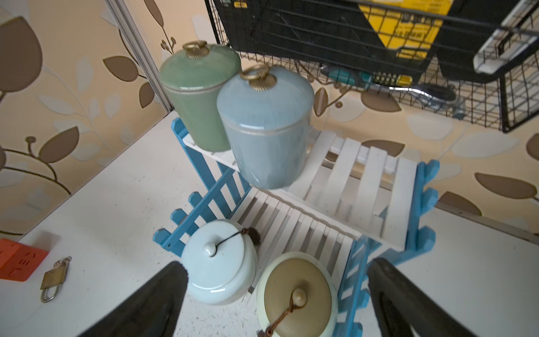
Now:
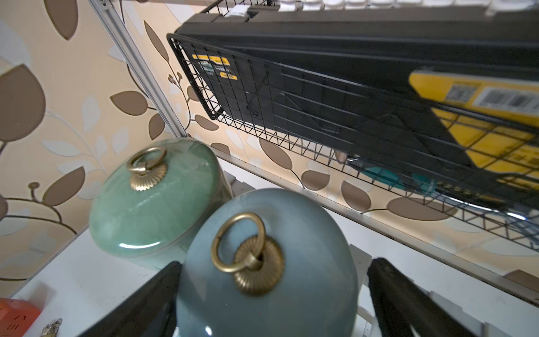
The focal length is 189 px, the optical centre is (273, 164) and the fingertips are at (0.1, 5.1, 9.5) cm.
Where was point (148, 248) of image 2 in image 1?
[197, 89]
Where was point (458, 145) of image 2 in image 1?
[374, 31]
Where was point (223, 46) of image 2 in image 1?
out of view
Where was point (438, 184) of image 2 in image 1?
[374, 75]
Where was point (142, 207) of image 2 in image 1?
[198, 65]
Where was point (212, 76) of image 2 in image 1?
[228, 7]
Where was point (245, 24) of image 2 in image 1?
out of view
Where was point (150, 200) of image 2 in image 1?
[202, 63]
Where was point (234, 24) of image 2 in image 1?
out of view
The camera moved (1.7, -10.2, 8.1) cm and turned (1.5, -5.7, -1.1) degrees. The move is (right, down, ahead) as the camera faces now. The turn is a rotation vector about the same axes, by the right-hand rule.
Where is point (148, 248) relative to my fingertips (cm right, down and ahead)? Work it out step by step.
Same point in image 1: (197, 89)
Lens distortion: small, but non-square pixels can throw off triangulation
Depth by eye ≈ 10.0 cm
Right of the camera ≈ -6.6 cm
Down from the camera ≈ 4.2 cm
From the fingertips = (right, down, depth) - fingertips = (-6.6, 4.2, 10.0) - (0.1, 5.1, 9.5) = (-6.7, -0.9, 0.5) cm
Is that point where the fingertips would close? no
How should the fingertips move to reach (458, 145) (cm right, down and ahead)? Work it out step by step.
Same point in image 1: (374, 31)
Lens distortion: small, but non-square pixels can throw off triangulation
Depth by eye ≈ 9.8 cm
Right of the camera = (x - centre x) * depth / focal length = (458 - 273) * 9.8 / 189 = 9.6 cm
Down from the camera = (y - centre y) * depth / focal length = (145 - 164) * 9.8 / 189 = -1.0 cm
From the fingertips = (right, down, depth) - fingertips = (9.6, -1.0, 9.8) - (0.1, 5.1, 9.5) = (9.5, -6.1, 0.3) cm
Is that point where the fingertips would close? no
